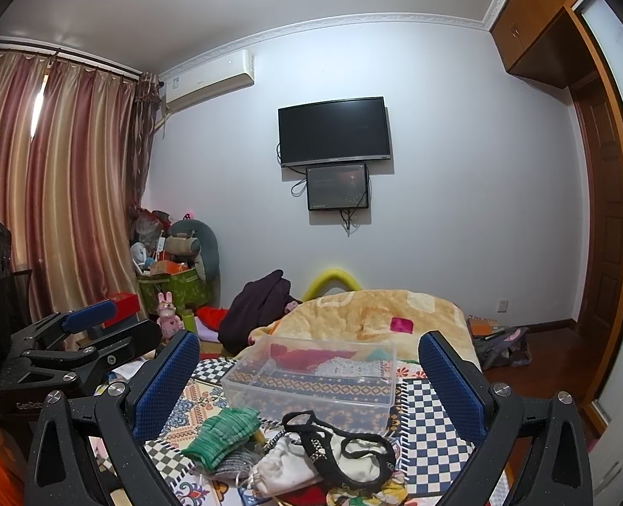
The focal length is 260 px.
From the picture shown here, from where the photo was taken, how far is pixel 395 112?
152.5 centimetres

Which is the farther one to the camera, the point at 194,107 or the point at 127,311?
the point at 194,107

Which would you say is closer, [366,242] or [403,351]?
[403,351]

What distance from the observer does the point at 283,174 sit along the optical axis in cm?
177.8

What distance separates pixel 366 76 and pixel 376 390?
1.882 metres

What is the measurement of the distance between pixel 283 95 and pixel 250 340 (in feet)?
5.478

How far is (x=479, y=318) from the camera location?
1.509 meters

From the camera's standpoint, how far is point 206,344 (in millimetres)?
1153

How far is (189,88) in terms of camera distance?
1694 millimetres

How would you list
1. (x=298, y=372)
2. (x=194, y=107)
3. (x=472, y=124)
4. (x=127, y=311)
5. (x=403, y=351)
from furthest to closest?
(x=194, y=107), (x=472, y=124), (x=127, y=311), (x=403, y=351), (x=298, y=372)

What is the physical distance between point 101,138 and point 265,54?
1.443 m

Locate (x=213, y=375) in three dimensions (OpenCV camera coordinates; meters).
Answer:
(-0.207, 0.257, 0.481)

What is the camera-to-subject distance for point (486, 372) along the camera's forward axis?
1.197 metres

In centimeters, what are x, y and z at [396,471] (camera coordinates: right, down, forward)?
(10.9, 27.3, 23.0)

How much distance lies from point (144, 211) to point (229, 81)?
1265mm

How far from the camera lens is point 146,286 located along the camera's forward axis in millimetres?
1627

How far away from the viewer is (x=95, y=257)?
1.401 metres

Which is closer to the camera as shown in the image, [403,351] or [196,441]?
[196,441]

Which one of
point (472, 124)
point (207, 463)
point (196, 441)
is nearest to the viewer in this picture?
point (207, 463)

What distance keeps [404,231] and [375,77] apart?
43.87 inches

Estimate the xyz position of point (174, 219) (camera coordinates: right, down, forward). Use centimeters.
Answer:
(-118.0, -29.9, 204.4)

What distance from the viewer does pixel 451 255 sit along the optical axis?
159.0 centimetres

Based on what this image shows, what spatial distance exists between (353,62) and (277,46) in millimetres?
639
